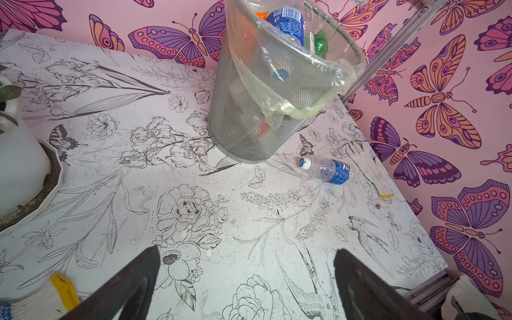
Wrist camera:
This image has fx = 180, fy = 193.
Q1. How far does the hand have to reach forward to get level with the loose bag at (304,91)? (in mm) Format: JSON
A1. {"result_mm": 213}

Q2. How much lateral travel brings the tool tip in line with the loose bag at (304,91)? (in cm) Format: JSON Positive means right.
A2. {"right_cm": 8.4}

